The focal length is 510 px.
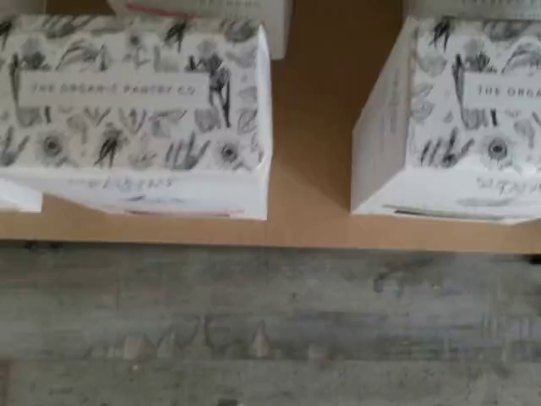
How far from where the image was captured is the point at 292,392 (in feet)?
1.438

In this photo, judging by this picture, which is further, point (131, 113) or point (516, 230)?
point (516, 230)

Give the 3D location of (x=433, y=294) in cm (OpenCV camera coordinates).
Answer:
(13.7, 7.3, 45.2)

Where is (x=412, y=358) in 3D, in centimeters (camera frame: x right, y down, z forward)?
(11.7, 12.6, 44.3)

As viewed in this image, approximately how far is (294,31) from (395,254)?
0.684 feet

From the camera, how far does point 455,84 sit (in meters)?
0.207

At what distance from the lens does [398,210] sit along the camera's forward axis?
0.336 m

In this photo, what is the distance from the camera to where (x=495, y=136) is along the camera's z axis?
20.6 cm

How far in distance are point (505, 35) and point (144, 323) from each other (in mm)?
358

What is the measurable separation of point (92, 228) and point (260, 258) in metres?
0.145

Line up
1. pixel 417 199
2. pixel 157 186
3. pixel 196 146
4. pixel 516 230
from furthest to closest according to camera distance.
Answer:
pixel 516 230, pixel 417 199, pixel 157 186, pixel 196 146

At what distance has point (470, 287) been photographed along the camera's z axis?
1.484ft

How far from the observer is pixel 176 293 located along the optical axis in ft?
1.478

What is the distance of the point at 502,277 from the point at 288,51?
0.269 metres

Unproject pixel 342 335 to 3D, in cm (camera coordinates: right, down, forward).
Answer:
(5.7, 10.7, 44.6)

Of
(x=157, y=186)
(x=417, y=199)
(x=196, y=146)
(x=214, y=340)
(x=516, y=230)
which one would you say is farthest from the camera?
(x=214, y=340)

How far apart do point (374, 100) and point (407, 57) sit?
76 millimetres

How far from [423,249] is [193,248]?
19.9cm

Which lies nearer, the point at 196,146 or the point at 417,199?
the point at 196,146

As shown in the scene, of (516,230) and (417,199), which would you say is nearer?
(417,199)

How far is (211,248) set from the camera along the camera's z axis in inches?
17.99

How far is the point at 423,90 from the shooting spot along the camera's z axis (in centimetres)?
20.7

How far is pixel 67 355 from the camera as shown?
0.442 m
